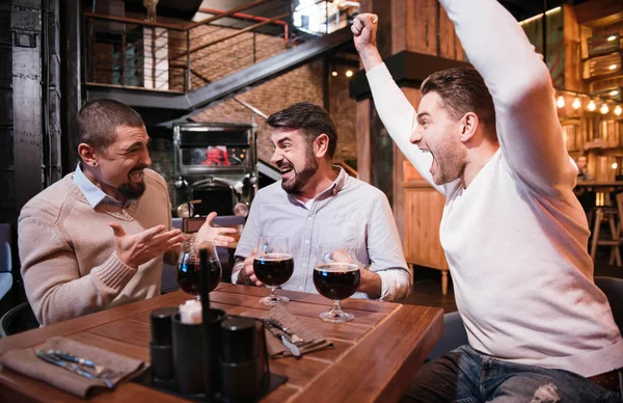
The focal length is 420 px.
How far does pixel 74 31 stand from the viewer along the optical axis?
4.65m

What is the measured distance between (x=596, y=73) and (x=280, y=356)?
951 centimetres

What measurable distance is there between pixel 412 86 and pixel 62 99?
3.77m

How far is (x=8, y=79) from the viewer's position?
9.80 ft

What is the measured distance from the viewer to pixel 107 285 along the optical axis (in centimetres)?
133

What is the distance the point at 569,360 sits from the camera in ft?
3.55

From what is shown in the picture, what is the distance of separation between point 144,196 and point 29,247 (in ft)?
1.85

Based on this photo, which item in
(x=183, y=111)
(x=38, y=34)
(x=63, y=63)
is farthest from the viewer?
(x=183, y=111)

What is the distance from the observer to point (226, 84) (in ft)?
27.0

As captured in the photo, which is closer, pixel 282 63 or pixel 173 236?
pixel 173 236

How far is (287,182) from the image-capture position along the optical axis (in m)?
1.94

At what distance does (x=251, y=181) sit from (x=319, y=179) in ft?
21.0

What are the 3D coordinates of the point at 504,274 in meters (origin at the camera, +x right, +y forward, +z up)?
(0.53, 1.16, -0.20)

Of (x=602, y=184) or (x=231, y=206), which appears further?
(x=231, y=206)

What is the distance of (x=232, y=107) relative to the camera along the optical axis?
10781 mm

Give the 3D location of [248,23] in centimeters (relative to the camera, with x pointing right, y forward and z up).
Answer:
(-172, 1148, 488)

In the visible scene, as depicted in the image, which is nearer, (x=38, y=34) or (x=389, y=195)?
(x=38, y=34)

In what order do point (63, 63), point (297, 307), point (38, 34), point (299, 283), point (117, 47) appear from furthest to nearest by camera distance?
point (117, 47), point (63, 63), point (38, 34), point (299, 283), point (297, 307)

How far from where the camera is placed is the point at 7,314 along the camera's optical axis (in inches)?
48.6

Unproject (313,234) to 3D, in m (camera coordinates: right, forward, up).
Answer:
(0.01, 1.86, -0.14)

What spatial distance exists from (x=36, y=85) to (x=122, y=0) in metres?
8.20

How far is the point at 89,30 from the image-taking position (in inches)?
318

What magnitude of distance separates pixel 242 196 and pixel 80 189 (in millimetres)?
6679
